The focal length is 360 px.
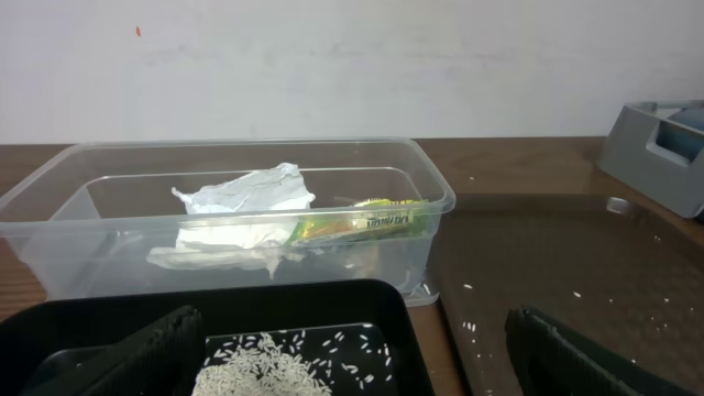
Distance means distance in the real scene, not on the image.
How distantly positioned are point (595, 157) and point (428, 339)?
1.649ft

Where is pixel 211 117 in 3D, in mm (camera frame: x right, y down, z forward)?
(-230, -130, 572)

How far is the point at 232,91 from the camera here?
0.556 m

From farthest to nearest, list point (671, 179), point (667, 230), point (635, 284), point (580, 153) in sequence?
point (580, 153)
point (671, 179)
point (667, 230)
point (635, 284)

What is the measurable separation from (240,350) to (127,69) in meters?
0.468

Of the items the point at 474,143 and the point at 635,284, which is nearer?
the point at 635,284

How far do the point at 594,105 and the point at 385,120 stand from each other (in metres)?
0.393

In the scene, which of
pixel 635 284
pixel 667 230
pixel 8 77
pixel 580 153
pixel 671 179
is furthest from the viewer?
pixel 580 153

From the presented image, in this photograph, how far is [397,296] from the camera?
264 mm

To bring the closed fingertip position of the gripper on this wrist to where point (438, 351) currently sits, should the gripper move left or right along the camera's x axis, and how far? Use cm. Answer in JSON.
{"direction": "right", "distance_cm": 6.5}

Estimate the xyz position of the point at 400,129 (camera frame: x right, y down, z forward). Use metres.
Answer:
(0.080, -0.121, 0.627)

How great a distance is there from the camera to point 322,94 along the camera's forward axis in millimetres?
576

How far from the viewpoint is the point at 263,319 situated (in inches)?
10.83

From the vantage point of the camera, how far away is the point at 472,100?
0.618m

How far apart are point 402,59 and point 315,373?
1.563 ft

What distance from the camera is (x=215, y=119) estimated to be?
1.883 feet

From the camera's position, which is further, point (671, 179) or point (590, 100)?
point (590, 100)

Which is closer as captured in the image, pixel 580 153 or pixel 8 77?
pixel 8 77

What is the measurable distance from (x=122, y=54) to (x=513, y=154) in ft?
2.029

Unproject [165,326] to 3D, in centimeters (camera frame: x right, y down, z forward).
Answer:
(-4.4, 3.0, 8.3)

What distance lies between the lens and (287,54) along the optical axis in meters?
0.538

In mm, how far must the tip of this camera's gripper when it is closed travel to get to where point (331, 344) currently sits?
193

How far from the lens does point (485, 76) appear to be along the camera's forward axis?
1.957 ft

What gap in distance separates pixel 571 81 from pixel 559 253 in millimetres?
395

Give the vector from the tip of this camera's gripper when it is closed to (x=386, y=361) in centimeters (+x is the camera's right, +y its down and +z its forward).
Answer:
(2.4, 8.6, 16.6)

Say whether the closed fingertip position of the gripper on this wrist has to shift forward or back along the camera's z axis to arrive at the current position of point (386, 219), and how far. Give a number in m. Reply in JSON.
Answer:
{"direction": "forward", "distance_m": 0.180}

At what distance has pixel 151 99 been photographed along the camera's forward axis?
54.5 cm
